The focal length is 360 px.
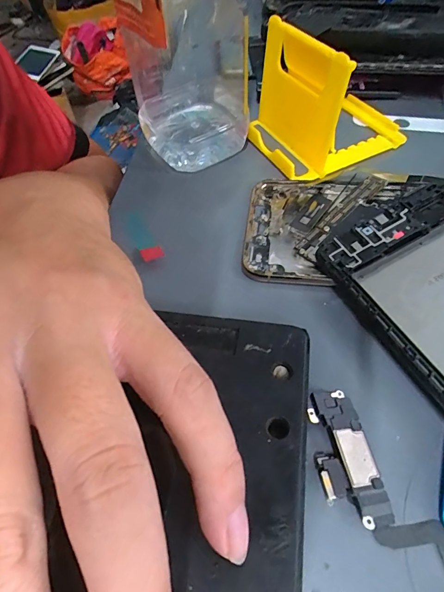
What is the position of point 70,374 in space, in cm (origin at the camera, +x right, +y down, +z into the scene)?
(-3.4, 1.8, 8.2)

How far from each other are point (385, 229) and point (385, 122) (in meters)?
0.106

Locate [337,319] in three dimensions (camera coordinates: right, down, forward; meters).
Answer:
(0.051, 0.010, 0.161)

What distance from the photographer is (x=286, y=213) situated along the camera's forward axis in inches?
7.67

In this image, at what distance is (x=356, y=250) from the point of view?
16.2cm

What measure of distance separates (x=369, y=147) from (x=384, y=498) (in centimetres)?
19.0

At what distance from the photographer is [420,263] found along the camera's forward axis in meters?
0.153

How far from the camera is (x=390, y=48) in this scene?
0.770 ft

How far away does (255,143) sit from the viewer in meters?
0.230

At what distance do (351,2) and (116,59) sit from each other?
1.708 m

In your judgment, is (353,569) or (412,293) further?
(412,293)

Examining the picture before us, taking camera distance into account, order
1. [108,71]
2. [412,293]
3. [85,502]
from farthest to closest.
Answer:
[108,71], [412,293], [85,502]

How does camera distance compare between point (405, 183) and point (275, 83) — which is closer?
point (405, 183)

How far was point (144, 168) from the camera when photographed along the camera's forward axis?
23.1cm

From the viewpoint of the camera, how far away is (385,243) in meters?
0.160

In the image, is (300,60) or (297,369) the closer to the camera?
(297,369)

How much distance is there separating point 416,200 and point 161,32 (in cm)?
13.9

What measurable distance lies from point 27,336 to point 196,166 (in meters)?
0.166

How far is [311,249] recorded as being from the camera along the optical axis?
0.568 feet

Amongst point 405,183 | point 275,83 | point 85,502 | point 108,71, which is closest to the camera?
point 85,502

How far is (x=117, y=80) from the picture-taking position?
62.43 inches

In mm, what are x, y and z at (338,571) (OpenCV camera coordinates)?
(35, 84, 110)

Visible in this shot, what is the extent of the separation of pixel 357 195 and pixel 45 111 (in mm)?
248
